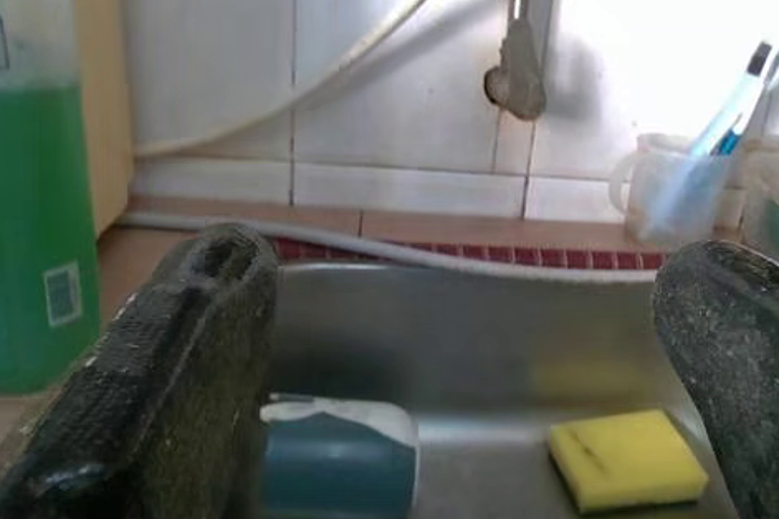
Q1. To grasp the yellow sponge, what opening width is needed in metres?
A1. Probably around 0.067 meters.

Q2. What's the distance to the yellow sponge from the camera position in metres?
A2. I'd say 0.471 meters.

Q3. So how long's the yellow sponge in metres?
A3. My estimate is 0.099 meters.

